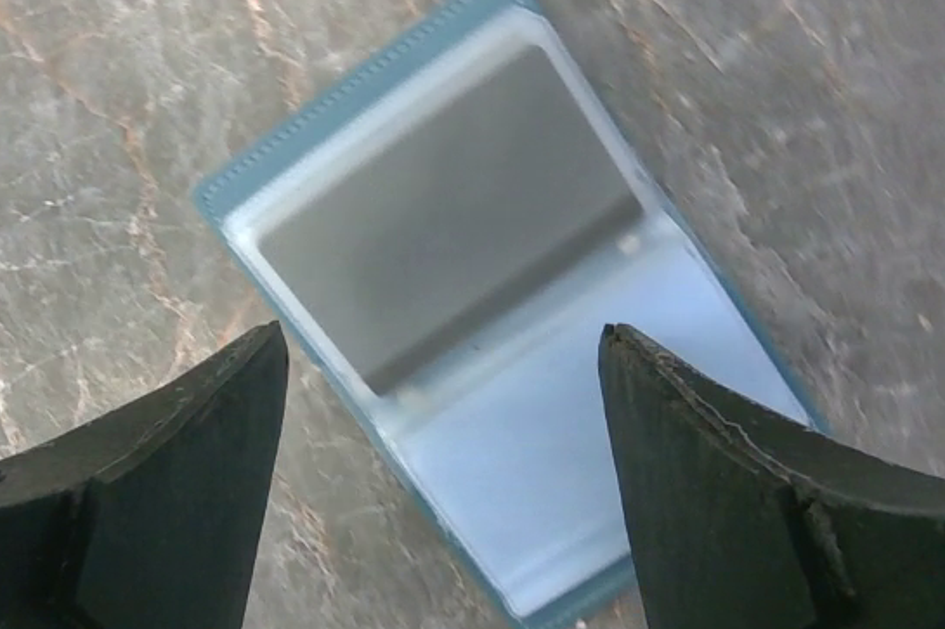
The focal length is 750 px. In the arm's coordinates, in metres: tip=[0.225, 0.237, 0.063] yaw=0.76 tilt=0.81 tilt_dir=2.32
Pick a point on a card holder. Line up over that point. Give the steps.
Card holder: pixel (444, 219)
Going straight down, the gripper lands at: (440, 307)
Error right in the picture: about 0.001 m
Error up in the picture: about 0.023 m
Picture right, in the arm's axes = (cos(yaw), sin(yaw)) = (cos(0.76), sin(0.76)) = (0.725, 0.689)
Picture up, in the arm's axes = (-sin(yaw), cos(yaw)) = (-0.689, 0.725)
Move = error right * picture right + error up * picture up = 0.001 * (0.725, 0.689) + 0.023 * (-0.689, 0.725) = (-0.015, 0.017) m
New position = tip + move = (0.225, 0.237) + (-0.015, 0.017) = (0.210, 0.254) m
Length of the move = sqrt((-0.015)^2 + 0.017^2) = 0.023 m
Lined up already (within 0.02 m)? 0.023 >= 0.02, so no
